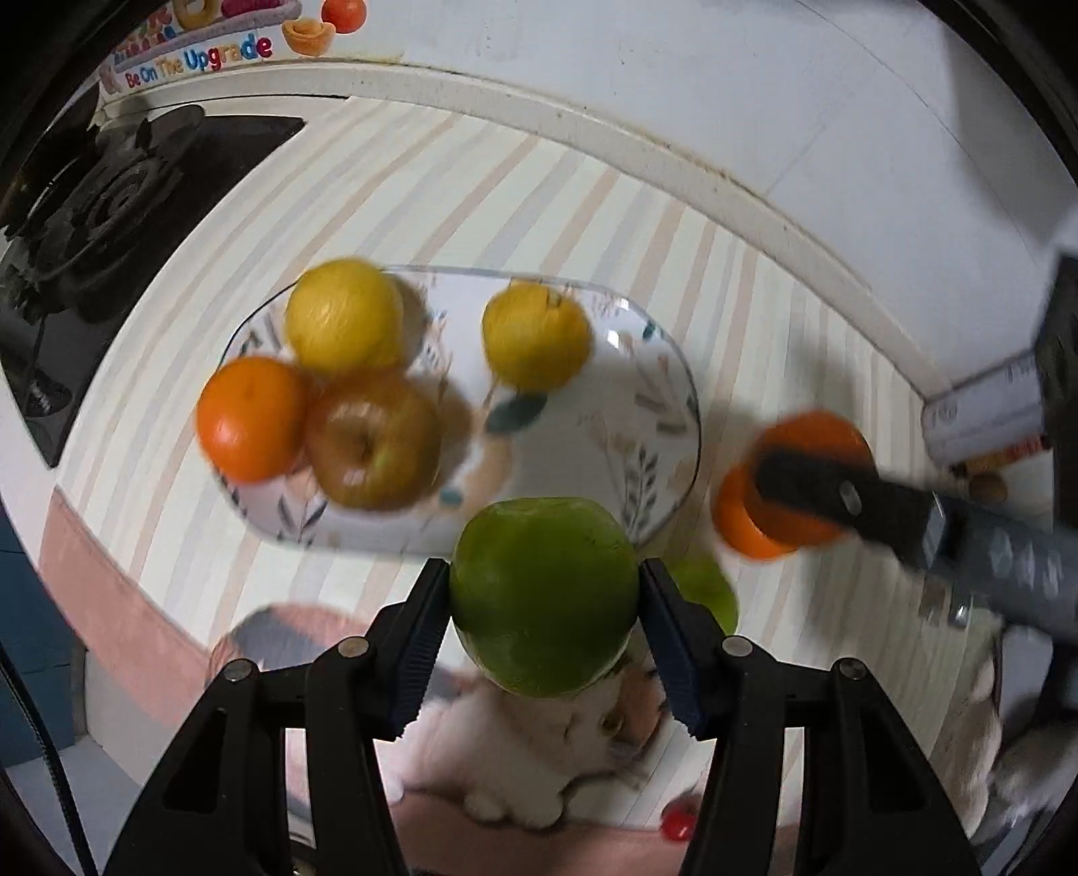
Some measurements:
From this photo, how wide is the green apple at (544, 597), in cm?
Roughly 5.0 centimeters
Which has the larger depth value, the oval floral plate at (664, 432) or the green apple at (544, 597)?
The oval floral plate
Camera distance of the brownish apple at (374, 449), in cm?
Roughly 15.4 centimeters
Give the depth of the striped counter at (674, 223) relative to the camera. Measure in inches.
Roughly 11.9 inches
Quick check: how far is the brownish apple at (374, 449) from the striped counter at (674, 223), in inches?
Roughly 12.0 inches
